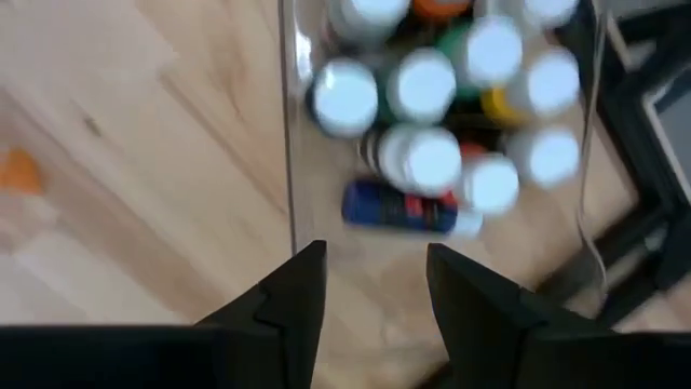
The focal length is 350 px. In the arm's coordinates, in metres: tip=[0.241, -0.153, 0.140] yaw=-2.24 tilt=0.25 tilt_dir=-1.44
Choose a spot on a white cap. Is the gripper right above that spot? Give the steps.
White cap: pixel (347, 101)
Going straight down, the gripper lands at: (324, 183)
Gap right in the image ≈ -0.002 m
Gap up in the image ≈ 0.051 m
Image right, in the arm's axes = (cos(yaw), sin(yaw)) = (cos(-2.24), sin(-2.24)) = (-0.620, -0.784)
Image up, in the arm's axes = (-sin(yaw), cos(yaw)) = (0.784, -0.620)
Move = gap right × image right + gap up × image up = -0.002 × (-0.620, -0.784) + 0.051 × (0.784, -0.620) = (0.041, -0.030) m
New position = tip + move = (0.241, -0.153) + (0.041, -0.030) = (0.282, -0.183) m
Distance to move = √(0.041² + (-0.030)²) = 0.051 m
Lined up (within 0.02 m)? 0.051 ≥ 0.02, so no
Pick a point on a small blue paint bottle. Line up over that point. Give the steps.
Small blue paint bottle: pixel (378, 205)
Going straight down, the gripper lands at: (324, 183)
Gap right in the image ≈ 0.034 m
Gap up in the image ≈ -0.012 m
Image right, in the arm's axes = (cos(yaw), sin(yaw)) = (cos(-2.24), sin(-2.24)) = (-0.620, -0.784)
Image up, in the arm's axes = (-sin(yaw), cos(yaw)) = (0.784, -0.620)
Move = gap right × image right + gap up × image up = 0.034 × (-0.620, -0.784) + (-0.012) × (0.784, -0.620) = (-0.030, -0.019) m
New position = tip + move = (0.241, -0.153) + (-0.030, -0.019) = (0.211, -0.172) m
Distance to move = √((-0.030)² + (-0.019)²) = 0.036 m
Lined up to begin with (within 0.02 m)? 0.036 ≥ 0.02, so no
